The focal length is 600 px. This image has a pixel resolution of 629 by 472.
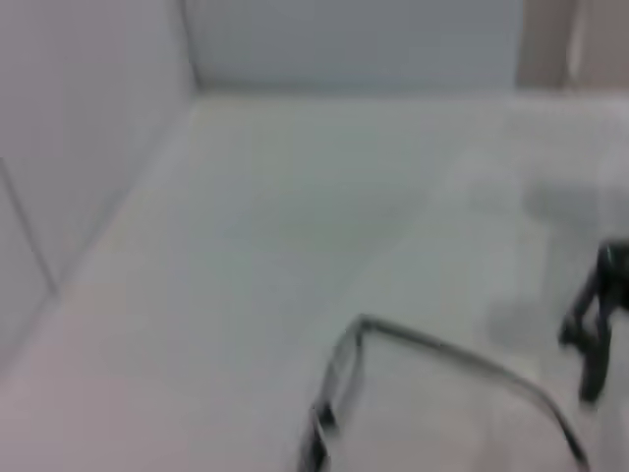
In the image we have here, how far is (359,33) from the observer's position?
0.721m

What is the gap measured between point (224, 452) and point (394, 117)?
476 millimetres

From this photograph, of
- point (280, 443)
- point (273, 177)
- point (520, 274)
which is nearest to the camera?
point (280, 443)

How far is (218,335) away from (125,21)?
342 millimetres

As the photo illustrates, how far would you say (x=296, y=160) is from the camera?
65.2 centimetres

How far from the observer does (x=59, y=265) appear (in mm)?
511

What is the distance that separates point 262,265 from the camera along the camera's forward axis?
51.1 centimetres

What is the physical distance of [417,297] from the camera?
1.564 ft

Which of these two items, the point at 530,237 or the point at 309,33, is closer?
the point at 530,237

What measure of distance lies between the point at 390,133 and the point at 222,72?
22.7 cm

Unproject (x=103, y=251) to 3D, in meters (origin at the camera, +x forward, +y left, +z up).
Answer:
(0.540, 0.183, -0.011)

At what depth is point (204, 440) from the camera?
0.380 metres

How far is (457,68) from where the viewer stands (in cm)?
74.7

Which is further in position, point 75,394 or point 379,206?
point 379,206

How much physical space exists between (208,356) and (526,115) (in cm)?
49.9

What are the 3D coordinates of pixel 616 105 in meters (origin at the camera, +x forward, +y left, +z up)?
(0.745, -0.380, 0.164)

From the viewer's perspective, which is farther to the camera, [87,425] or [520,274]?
[520,274]

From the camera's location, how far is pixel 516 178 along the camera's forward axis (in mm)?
609

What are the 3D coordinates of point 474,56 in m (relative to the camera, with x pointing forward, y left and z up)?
(0.735, -0.202, 0.222)

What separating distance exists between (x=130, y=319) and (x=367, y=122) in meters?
0.382

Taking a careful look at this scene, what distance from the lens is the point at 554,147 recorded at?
2.156 ft

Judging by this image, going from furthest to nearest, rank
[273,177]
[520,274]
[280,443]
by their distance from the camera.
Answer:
[273,177], [520,274], [280,443]

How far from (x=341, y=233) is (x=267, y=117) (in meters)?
0.263
